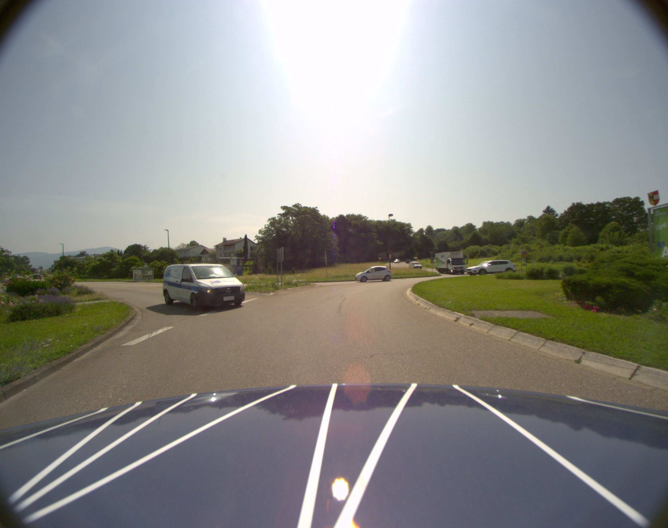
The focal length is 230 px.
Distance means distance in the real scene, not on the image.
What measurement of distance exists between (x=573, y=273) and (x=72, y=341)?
20.1 m

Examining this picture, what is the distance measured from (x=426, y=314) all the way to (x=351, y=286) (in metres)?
12.0

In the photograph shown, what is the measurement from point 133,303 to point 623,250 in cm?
6840

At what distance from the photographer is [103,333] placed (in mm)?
5891

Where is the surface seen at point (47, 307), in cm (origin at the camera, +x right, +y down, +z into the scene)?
(-1022, 144, 834)

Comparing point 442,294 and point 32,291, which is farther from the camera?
point 32,291

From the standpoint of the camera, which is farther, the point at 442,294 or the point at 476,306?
the point at 442,294

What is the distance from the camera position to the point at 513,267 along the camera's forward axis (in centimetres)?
2411

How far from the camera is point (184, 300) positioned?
9417mm

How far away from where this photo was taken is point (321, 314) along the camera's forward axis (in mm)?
8111

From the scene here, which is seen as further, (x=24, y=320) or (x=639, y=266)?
(x=24, y=320)

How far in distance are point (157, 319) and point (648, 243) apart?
20.5m

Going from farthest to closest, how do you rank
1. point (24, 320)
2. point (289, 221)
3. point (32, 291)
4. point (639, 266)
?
point (289, 221) → point (32, 291) → point (24, 320) → point (639, 266)

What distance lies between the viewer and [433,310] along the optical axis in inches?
293

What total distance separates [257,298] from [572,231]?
4063 inches

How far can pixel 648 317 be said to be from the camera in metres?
4.97

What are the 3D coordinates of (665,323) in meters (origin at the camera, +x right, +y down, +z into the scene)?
(6.68, 1.15, 4.76)

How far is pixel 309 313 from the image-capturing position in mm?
8298

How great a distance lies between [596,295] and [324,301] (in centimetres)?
866

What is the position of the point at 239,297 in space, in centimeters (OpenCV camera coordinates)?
(-390, 123, 950)

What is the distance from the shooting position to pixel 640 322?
5.07m

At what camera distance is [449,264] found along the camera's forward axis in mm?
35837

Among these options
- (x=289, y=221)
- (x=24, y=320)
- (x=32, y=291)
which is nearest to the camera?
(x=24, y=320)
